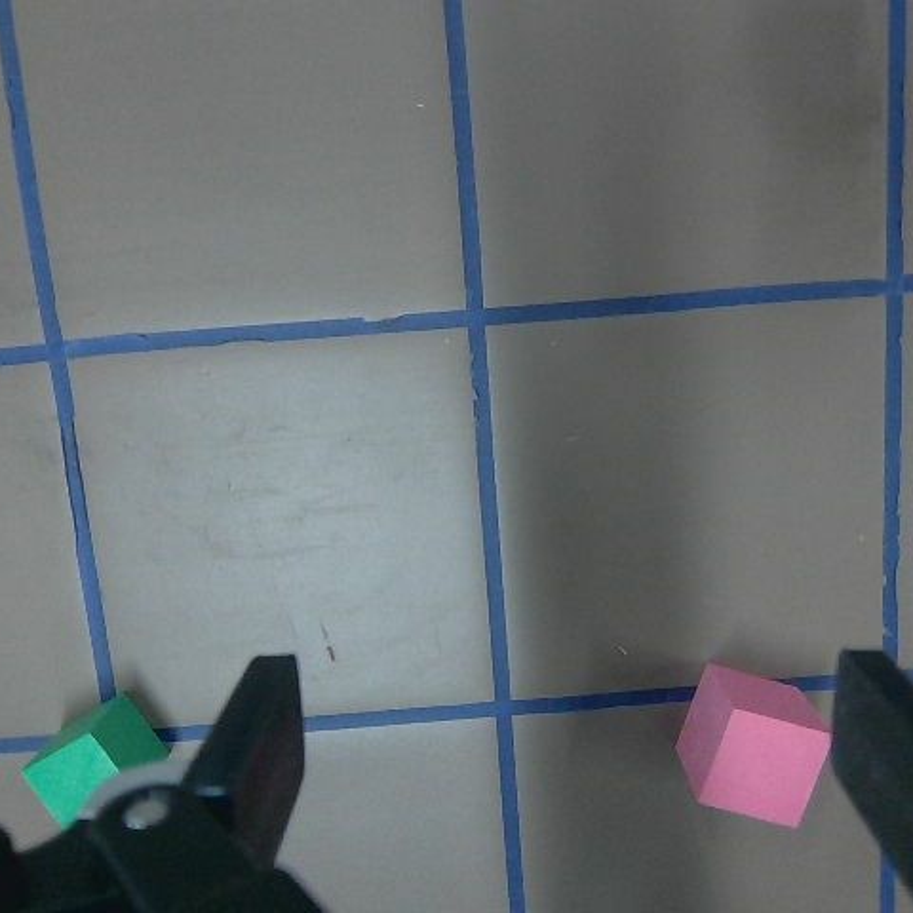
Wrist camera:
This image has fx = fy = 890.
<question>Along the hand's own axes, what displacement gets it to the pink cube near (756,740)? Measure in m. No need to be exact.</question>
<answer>right by 0.12 meters; down by 0.18 meters; forward by 0.30 meters</answer>
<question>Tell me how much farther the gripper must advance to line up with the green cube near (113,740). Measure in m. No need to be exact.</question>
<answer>0.31 meters</answer>
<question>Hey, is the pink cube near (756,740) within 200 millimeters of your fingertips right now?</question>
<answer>no</answer>
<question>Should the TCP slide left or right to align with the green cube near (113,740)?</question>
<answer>left</answer>
